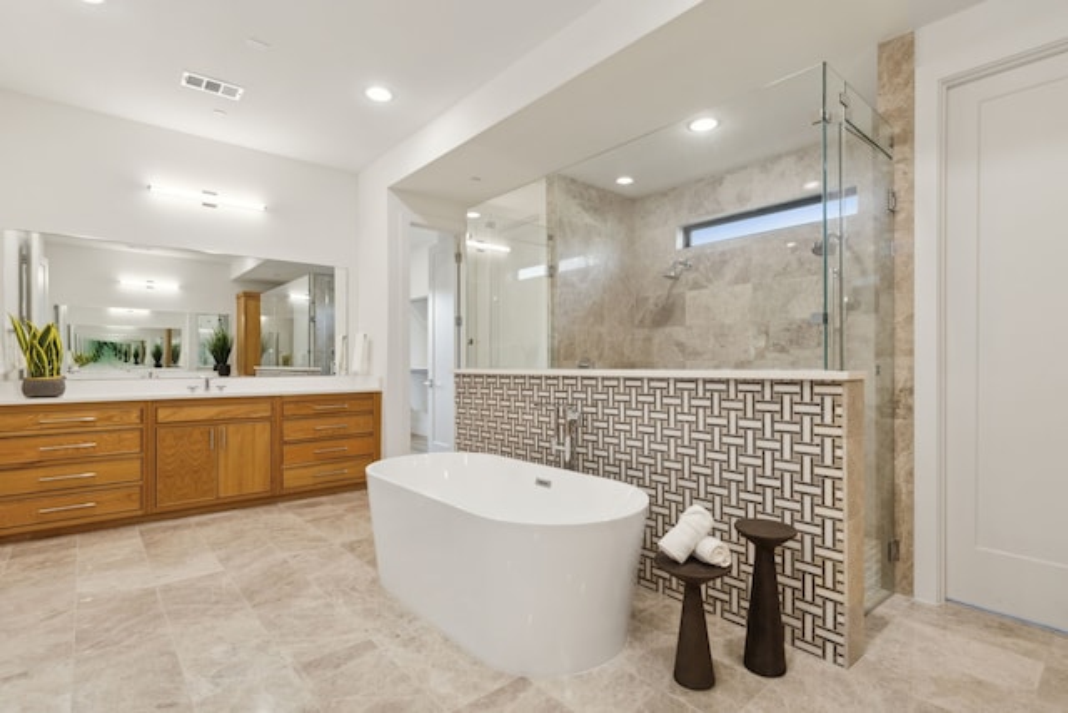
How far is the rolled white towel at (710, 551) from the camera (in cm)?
172.8
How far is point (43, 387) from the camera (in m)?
3.152
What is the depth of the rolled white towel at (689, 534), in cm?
176.6
